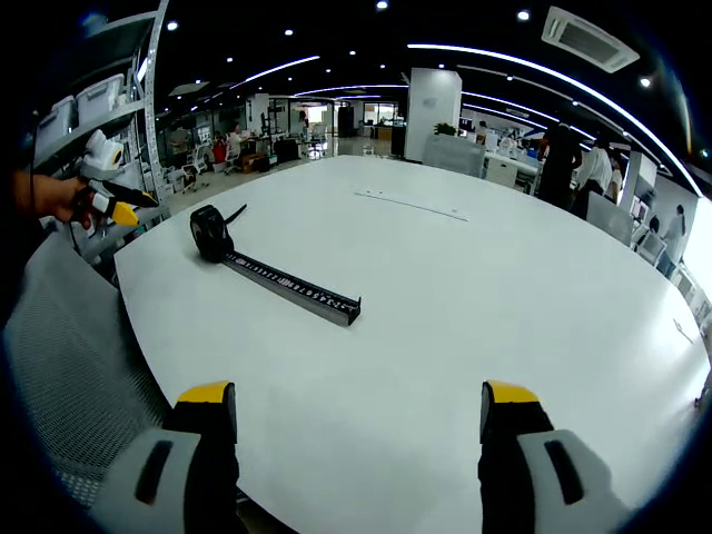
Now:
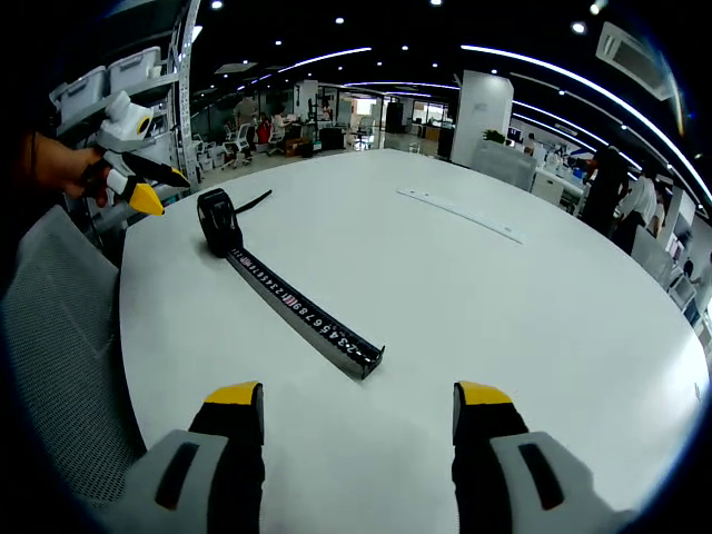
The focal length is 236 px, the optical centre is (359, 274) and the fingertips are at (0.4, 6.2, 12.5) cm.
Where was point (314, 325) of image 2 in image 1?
[307, 295]
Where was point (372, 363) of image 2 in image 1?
[354, 311]
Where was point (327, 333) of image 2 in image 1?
[318, 298]
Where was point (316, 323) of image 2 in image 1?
[308, 293]
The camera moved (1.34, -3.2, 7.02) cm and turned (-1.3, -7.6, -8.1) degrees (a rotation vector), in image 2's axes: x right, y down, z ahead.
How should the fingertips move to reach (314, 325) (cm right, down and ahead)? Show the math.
Match in image 1: (307, 295)
Lens distortion: small
Without the rotation = (307, 295) rotated by (1.3, 7.6, 8.1) degrees = (337, 284)
Parallax in y = 284 - 325 = -41 px
Pixels from centre = 284 - 274 = 10 px
Depth = (focal length * move down - pixels from centre * move ahead) / parallax = (236 * (-3.2) - 10 * 7.02) / (-41) = (-755.2 - 70.2) / (-41) = -825.4 / (-41) = 20.1 cm
Right of the camera = (x - centre x) * depth / focal length = (314 - 359) * 20.1 / 236 = -3.8 cm
Down from the camera = (y - centre y) * depth / focal length = (325 - 274) * 20.1 / 236 = 4.3 cm
From the fingertips = (right, down, depth) - fingertips = (-3.8, 4.3, 20.1) - (0.4, 6.2, 12.5) = (-4.2, -1.9, 7.6) cm
Is that point where the fingertips would close? no
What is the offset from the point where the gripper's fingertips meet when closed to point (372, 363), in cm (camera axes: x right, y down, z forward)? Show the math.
Match in image 1: (354, 311)
Lens distortion: small
Without the rotation = (354, 311) rotated by (1.3, 7.6, 8.1) degrees = (380, 307)
Parallax in y = 307 - 363 = -56 px
Pixels from centre = 307 - 274 = 33 px
Depth = (focal length * move down - pixels from centre * move ahead) / parallax = (236 * (-3.2) - 33 * 7.02) / (-56) = (-755.2 - 231.66) / (-56) = -986.86 / (-56) = 17.6 cm
Right of the camera ≈ 1.0 cm
Down from the camera ≈ 6.9 cm
From the fingertips = (right, down, depth) - fingertips = (1.0, 6.9, 17.6) - (0.4, 6.2, 12.5) = (0.6, 0.7, 5.1) cm
Is that point where the fingertips would close? no
